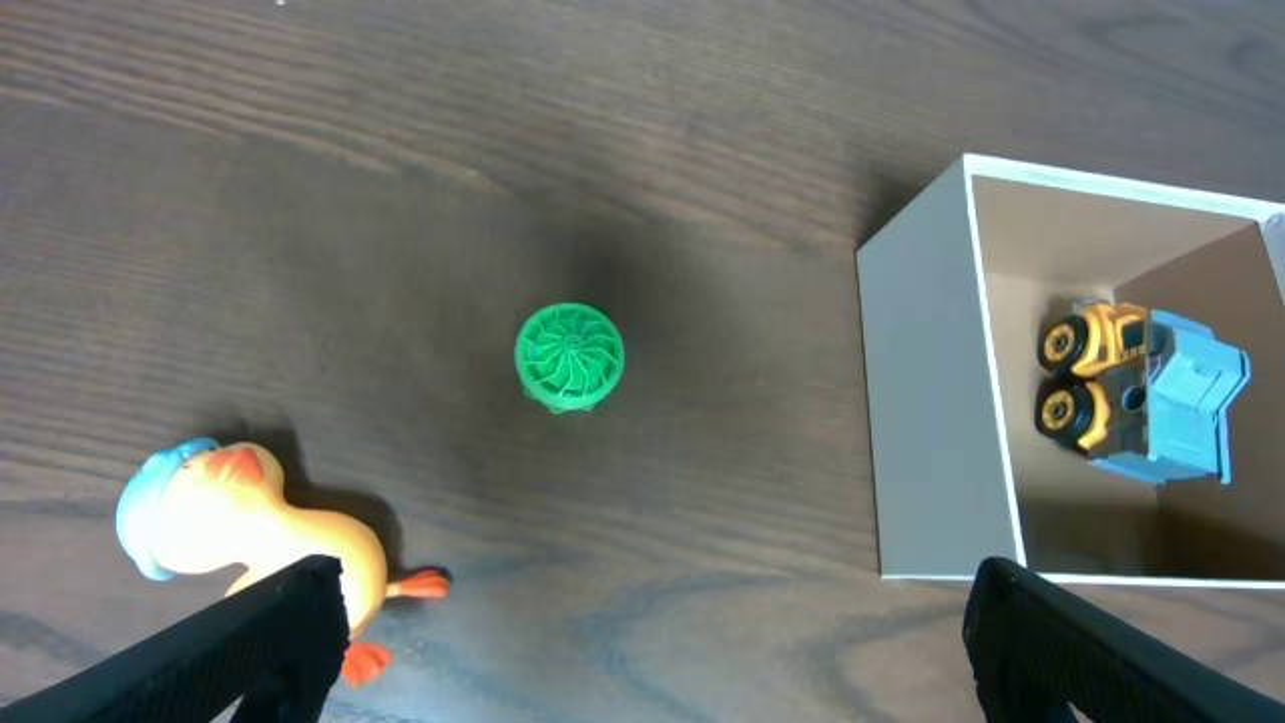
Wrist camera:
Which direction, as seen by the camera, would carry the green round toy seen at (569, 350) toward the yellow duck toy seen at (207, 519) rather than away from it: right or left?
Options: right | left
left
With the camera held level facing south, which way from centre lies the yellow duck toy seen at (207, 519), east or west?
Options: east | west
east
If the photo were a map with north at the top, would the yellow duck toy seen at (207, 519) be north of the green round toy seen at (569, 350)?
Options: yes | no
no
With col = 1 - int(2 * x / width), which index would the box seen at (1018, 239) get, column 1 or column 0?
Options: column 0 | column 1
column 0
